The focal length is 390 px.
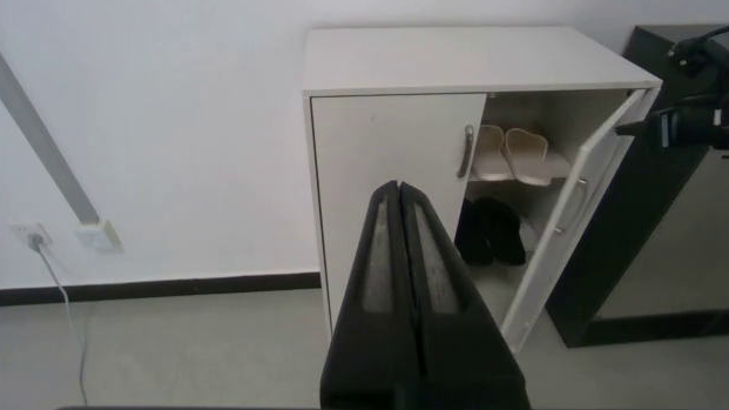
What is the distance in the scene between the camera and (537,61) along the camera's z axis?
0.528 meters

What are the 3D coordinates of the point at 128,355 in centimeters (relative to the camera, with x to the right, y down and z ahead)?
(-58.2, 37.1, 94.4)

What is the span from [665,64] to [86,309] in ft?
4.581

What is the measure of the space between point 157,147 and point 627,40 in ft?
3.023

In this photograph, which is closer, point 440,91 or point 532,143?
point 440,91

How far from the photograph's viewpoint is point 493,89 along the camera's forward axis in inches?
18.49

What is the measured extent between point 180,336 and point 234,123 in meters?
0.585

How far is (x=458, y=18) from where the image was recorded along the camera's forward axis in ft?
2.167

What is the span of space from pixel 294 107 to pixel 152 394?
2.408 ft

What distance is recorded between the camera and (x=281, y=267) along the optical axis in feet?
3.371

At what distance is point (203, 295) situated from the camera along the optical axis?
1.055 metres

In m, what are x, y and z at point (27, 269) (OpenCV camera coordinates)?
(-0.838, 0.161, 0.957)

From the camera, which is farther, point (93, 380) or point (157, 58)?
point (93, 380)

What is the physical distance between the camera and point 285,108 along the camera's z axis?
0.735m

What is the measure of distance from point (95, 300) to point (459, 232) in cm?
97.6

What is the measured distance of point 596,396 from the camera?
2.921 ft

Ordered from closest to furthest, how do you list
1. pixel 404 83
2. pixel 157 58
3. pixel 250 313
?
pixel 404 83, pixel 157 58, pixel 250 313

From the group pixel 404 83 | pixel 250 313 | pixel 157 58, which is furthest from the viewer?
pixel 250 313

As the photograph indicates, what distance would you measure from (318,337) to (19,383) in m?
0.702

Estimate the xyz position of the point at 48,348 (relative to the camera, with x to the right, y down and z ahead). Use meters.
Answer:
(-0.788, 0.358, 0.957)

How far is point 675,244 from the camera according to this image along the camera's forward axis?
717mm

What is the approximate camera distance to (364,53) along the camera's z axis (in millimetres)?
543
